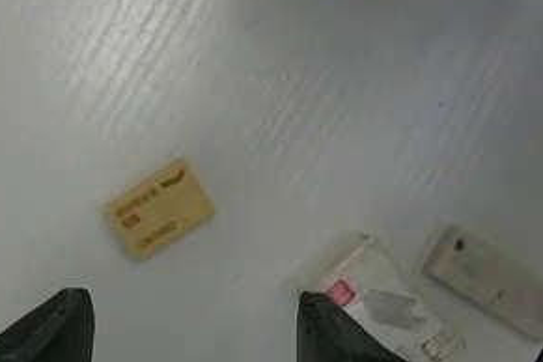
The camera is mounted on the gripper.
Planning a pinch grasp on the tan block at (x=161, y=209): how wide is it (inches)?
0.9 in
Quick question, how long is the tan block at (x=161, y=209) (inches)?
1.3 in
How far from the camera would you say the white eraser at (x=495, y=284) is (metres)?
0.258 m
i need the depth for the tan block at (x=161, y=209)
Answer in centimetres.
24.1 cm
